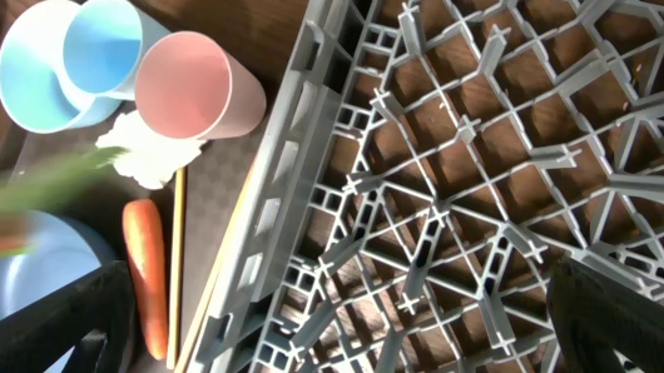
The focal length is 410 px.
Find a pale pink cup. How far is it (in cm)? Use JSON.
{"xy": [199, 95], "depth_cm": 32.0}
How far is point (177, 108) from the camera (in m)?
0.300
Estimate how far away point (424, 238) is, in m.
0.301
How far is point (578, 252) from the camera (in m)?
0.274
